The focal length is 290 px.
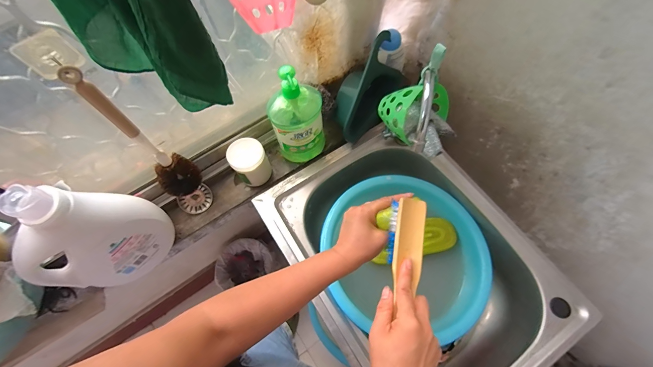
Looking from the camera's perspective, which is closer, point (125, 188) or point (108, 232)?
point (108, 232)

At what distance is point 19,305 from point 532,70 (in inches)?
39.70

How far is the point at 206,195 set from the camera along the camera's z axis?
703 mm

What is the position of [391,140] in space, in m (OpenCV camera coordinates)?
(0.164, -0.109, 0.733)

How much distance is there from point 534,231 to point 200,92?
891mm

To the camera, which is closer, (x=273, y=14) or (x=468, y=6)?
(x=273, y=14)

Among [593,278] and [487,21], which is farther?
[593,278]

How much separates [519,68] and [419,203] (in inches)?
16.61

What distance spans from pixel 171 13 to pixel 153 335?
0.32 m

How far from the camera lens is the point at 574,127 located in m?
0.57

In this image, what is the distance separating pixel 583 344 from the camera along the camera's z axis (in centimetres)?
89.0

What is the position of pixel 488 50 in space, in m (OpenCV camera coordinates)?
(0.349, -0.287, 0.630)

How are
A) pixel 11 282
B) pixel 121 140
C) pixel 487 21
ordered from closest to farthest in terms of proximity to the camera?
pixel 11 282
pixel 487 21
pixel 121 140

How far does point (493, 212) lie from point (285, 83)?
53.0 cm

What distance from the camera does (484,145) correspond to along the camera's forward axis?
2.565ft

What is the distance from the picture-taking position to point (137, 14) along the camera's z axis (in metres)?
0.28

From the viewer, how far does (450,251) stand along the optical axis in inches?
27.59

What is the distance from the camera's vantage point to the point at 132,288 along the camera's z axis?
0.98 meters

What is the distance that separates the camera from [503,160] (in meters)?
0.75

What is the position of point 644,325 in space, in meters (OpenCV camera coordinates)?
(0.745, 0.332, 0.684)

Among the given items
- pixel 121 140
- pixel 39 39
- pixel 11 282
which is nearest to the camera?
pixel 39 39

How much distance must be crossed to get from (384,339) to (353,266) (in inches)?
4.09

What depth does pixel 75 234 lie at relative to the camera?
45.4 cm
